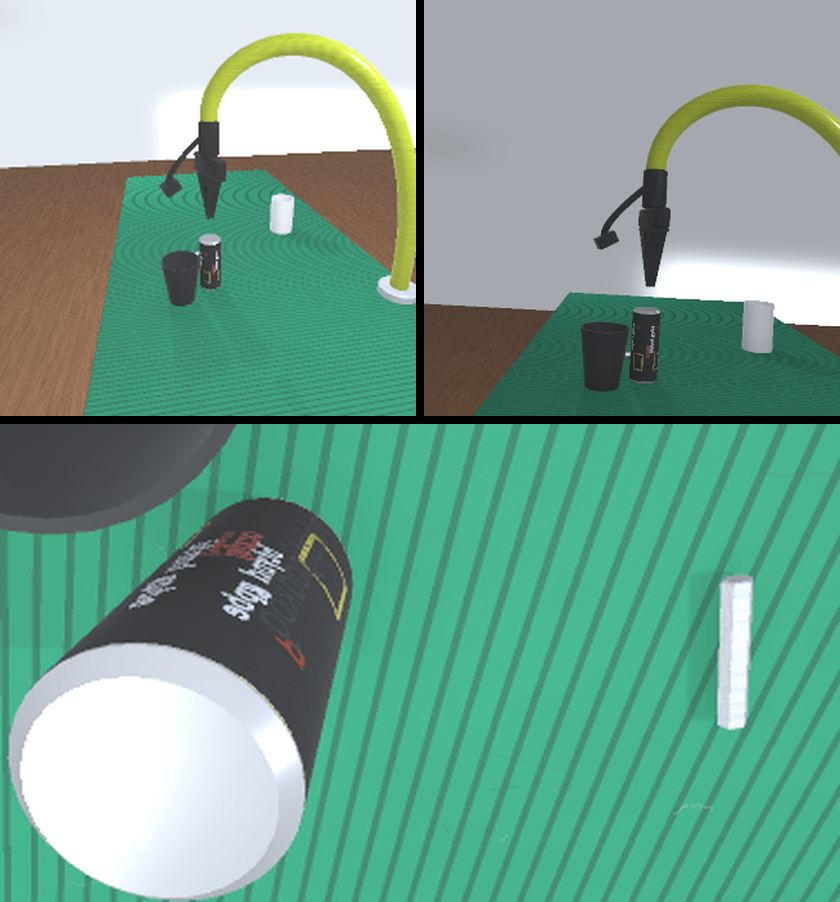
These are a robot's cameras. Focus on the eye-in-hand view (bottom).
Is it the can at x=193, y=711 or the surface at x=804, y=494 that's farther from the camera?
The surface at x=804, y=494

How far are the surface at x=234, y=642 and the surface at x=804, y=494 from each other (centimeters)?
19.2 centimeters

Between the surface at x=600, y=855 and the can at x=193, y=711, what's the distance (centimeters)?
21.5 centimeters

